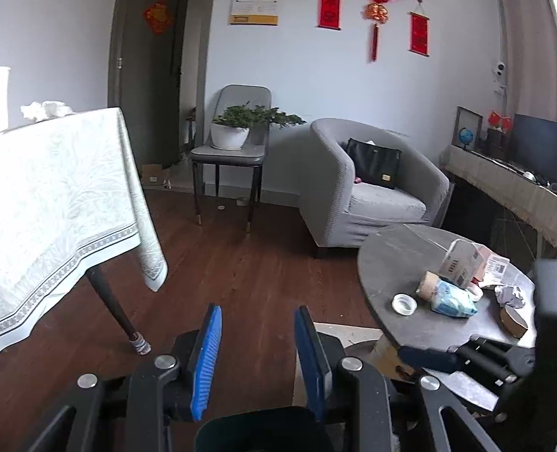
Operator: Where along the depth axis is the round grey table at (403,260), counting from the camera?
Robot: 0.41 meters from the camera.
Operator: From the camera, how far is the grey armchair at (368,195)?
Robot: Around 1.21 meters.
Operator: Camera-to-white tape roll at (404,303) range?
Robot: Somewhere near 0.31 meters.
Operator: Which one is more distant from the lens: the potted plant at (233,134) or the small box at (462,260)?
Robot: It would be the potted plant.
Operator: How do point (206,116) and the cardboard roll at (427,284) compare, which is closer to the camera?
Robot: That would be the cardboard roll at (427,284).
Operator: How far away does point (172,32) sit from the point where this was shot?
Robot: The camera is 1.96 meters from point (172,32).
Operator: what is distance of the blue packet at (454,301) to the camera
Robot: Estimated at 0.29 meters.
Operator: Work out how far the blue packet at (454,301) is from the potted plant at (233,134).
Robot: Around 1.35 meters.
